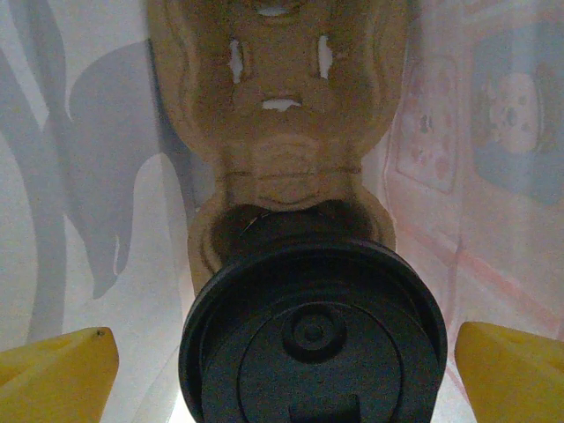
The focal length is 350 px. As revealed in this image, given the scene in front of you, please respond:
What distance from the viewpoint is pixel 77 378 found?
0.254 ft

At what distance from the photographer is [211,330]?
9.9cm

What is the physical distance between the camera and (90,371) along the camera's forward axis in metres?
0.083

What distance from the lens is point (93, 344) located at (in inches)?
3.32

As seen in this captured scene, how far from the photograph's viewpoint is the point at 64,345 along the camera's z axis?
79 millimetres

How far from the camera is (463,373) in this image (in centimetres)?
9.2

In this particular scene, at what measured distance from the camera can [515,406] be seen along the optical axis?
0.072m

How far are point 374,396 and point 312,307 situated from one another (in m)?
0.034

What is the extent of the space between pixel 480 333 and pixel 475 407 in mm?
20

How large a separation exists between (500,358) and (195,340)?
79 mm

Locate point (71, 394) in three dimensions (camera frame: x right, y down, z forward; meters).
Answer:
(-0.047, 0.041, 0.076)

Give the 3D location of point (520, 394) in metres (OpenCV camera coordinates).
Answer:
(0.049, 0.038, 0.071)

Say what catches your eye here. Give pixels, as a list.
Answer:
- takeout coffee [313,338]
- moulded pulp cup carrier [278,97]

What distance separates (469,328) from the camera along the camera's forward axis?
0.089 m
